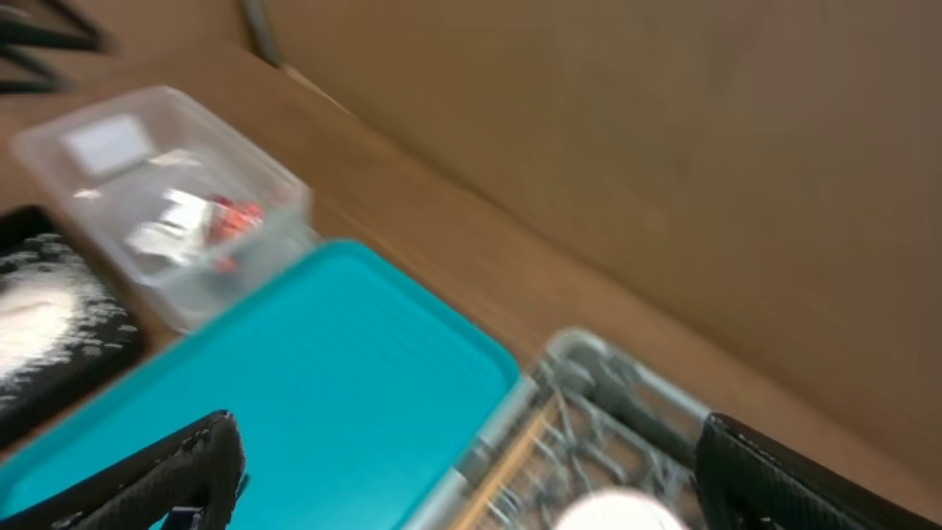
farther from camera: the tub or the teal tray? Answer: tub
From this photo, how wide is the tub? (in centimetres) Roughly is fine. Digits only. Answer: 21
